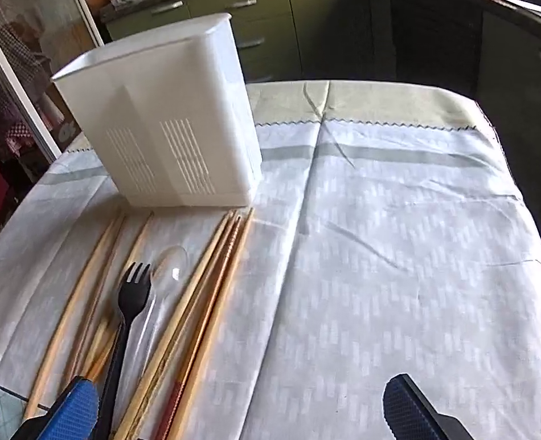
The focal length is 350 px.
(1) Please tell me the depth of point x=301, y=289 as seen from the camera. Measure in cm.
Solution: 24.3
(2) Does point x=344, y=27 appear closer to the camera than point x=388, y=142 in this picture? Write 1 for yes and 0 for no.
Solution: 0
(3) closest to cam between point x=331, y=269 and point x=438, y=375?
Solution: point x=438, y=375
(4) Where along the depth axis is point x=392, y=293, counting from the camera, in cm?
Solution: 22.9
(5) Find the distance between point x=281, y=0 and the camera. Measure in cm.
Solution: 147.4
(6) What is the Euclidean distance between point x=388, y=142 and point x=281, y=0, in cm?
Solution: 150.4
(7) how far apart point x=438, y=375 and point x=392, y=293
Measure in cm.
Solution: 6.5
